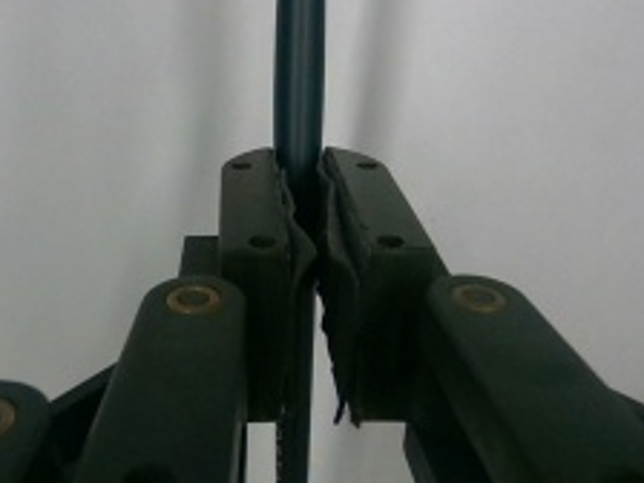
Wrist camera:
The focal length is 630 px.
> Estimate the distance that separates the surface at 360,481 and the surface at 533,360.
around 10.0cm
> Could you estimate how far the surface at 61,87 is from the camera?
around 14.5cm
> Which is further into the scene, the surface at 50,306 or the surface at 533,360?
the surface at 50,306
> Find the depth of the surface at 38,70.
around 14.5cm
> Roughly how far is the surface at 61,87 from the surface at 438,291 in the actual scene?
around 11.1cm
